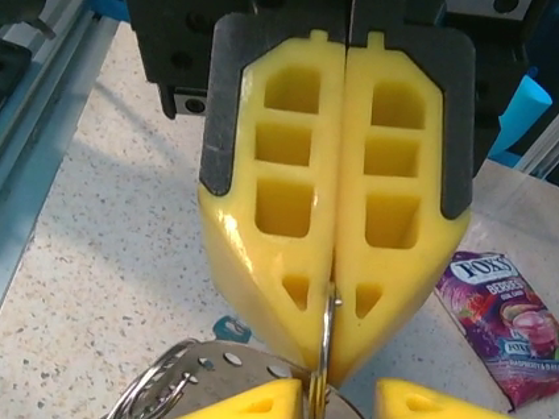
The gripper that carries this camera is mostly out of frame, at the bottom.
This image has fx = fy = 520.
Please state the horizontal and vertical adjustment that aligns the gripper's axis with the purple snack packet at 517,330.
Right: 16.2 cm, then down: 22.2 cm.
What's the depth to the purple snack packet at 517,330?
About 45.5 cm.
